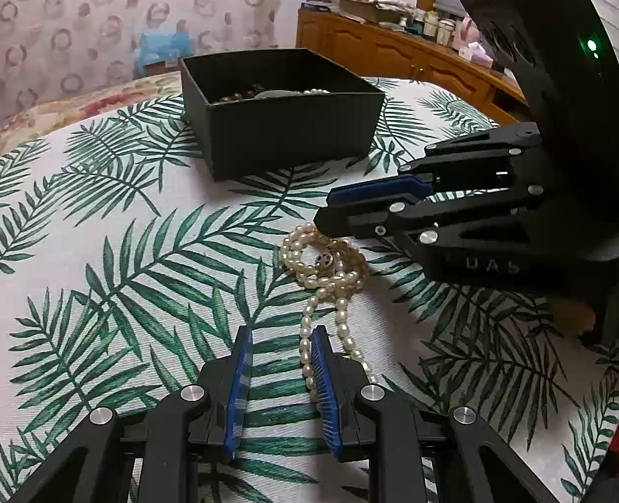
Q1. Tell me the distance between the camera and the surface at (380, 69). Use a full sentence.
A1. The camera is separated from the surface at (380, 69) by 143.5 cm.

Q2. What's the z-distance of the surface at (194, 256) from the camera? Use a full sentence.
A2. The surface at (194, 256) is at a depth of 15.3 cm.

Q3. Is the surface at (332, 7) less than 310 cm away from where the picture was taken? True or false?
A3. true

